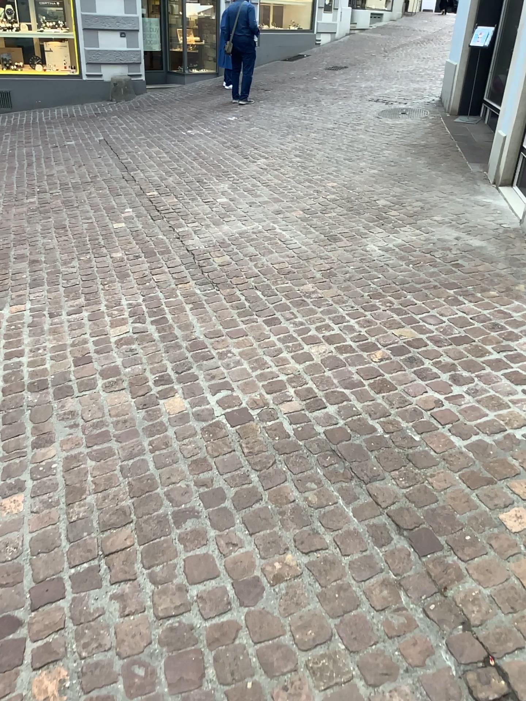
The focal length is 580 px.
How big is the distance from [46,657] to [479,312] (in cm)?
244

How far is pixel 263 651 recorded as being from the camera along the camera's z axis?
1.48 metres

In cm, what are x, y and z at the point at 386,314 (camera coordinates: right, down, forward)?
(64, -14, 300)

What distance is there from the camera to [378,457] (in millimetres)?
2072

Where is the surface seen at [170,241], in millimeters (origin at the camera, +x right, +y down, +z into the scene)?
(-662, -733, 4191)

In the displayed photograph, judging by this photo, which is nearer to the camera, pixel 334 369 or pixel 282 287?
pixel 334 369

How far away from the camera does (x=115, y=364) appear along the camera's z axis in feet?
9.09

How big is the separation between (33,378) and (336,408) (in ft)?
4.70

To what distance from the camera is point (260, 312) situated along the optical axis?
3.10 meters

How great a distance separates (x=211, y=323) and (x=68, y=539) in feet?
4.72

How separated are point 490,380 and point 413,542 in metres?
0.97

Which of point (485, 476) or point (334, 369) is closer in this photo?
point (485, 476)

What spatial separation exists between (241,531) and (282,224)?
2.91 metres

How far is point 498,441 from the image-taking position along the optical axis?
2100mm

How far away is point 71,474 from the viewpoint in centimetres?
212

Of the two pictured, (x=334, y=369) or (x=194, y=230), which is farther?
(x=194, y=230)

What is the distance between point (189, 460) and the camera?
213cm

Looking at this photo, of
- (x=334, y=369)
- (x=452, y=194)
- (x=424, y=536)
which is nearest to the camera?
(x=424, y=536)

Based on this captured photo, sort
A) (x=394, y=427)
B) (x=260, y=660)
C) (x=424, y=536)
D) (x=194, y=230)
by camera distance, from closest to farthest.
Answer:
(x=260, y=660)
(x=424, y=536)
(x=394, y=427)
(x=194, y=230)

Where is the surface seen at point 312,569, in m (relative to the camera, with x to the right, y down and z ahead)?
(0.15, 0.65, 1.68)

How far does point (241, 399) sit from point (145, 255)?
6.27 feet

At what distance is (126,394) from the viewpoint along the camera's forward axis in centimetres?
255

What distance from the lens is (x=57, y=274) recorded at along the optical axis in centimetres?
384
